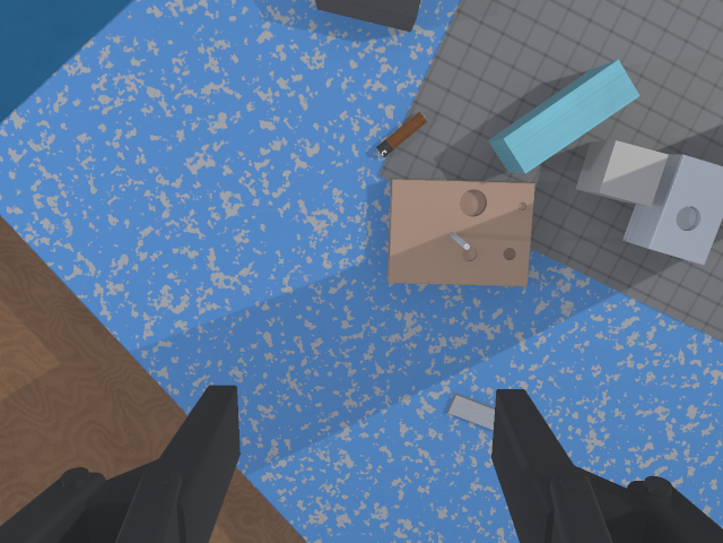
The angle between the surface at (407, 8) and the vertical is 90°.
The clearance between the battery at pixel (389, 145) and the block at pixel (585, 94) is 0.051 m.
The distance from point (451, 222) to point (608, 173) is 0.119 m.
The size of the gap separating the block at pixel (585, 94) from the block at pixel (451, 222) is 0.008 m.
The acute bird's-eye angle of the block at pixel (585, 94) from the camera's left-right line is 35°.
